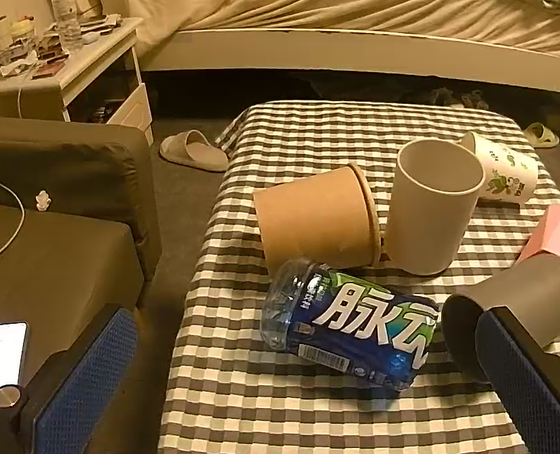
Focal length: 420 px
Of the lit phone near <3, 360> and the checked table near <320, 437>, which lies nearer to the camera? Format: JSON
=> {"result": "checked table"}
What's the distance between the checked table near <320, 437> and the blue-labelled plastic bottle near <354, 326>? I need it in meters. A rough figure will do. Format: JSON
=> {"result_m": 0.08}
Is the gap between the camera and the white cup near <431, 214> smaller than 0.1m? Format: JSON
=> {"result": false}
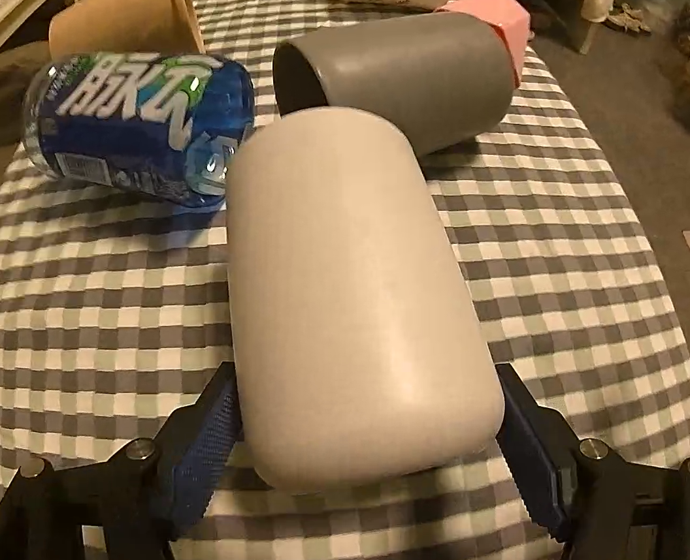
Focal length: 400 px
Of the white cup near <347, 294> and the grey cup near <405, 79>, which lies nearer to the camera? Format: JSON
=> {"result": "white cup"}
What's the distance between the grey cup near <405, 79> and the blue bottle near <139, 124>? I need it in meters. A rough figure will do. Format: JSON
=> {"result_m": 0.10}
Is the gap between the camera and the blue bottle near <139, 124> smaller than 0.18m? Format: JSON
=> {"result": true}
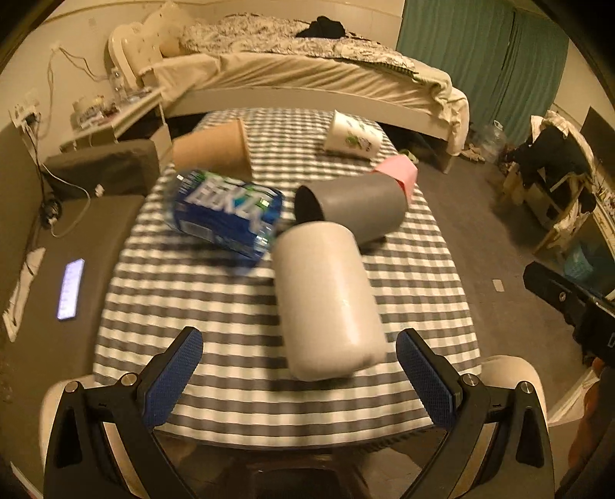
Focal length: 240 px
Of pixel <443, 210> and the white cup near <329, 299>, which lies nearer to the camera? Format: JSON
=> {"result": "white cup near <329, 299>"}
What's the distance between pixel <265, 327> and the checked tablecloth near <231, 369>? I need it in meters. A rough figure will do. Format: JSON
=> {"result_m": 0.05}
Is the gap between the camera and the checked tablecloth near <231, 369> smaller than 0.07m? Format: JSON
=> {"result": false}
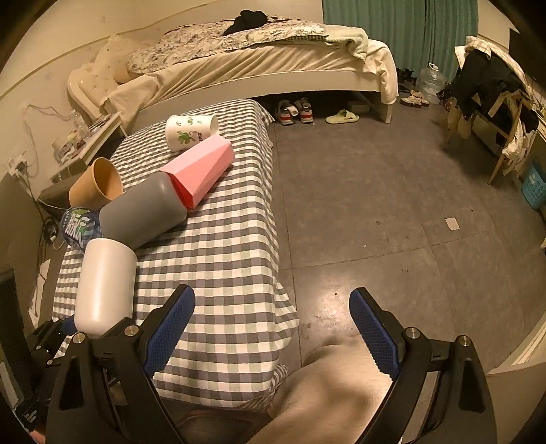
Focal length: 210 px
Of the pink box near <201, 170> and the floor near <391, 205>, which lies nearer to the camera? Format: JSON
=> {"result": "pink box"}
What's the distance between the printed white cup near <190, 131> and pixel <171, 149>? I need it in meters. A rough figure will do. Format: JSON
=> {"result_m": 0.05}
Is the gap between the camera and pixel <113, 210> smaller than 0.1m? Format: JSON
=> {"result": false}
